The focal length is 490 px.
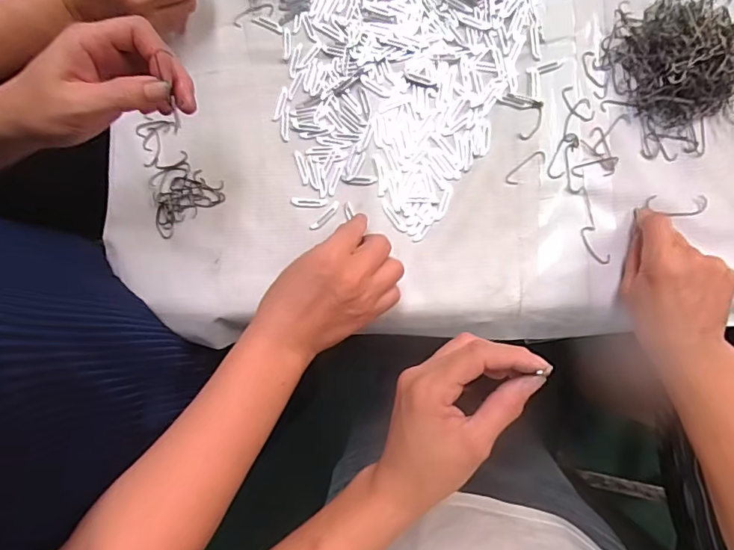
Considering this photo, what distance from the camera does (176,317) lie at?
0.46 m

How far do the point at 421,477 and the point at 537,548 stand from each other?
0.15 meters

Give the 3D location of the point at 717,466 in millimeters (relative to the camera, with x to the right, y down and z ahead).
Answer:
(223, 122, 309)

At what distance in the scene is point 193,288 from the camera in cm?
45.6

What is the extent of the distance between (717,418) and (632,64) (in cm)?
30.2

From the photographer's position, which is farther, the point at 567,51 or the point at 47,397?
the point at 567,51

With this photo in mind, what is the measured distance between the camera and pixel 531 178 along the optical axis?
0.43 metres

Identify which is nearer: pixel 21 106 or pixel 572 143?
pixel 21 106

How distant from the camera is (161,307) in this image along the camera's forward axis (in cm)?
45.8

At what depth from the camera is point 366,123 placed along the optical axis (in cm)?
45.9

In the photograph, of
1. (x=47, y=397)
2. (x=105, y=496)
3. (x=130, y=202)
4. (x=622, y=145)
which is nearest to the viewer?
(x=47, y=397)

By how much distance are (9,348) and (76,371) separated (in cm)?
6.1

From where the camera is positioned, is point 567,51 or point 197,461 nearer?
point 197,461

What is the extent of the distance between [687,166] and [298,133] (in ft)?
1.14

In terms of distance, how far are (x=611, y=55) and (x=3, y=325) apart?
1.642 ft

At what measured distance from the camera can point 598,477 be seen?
0.99 meters

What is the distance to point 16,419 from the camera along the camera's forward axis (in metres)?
0.27

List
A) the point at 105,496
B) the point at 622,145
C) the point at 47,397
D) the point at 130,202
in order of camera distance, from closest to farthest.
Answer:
the point at 47,397 → the point at 105,496 → the point at 622,145 → the point at 130,202

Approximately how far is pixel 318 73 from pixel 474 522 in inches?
16.54

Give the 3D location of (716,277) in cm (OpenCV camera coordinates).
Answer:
(25.3, 0.2, 35.3)

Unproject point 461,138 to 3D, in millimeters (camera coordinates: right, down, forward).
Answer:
(87, -125, 447)

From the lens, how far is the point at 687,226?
42.0 centimetres

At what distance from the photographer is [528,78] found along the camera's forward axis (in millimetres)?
443
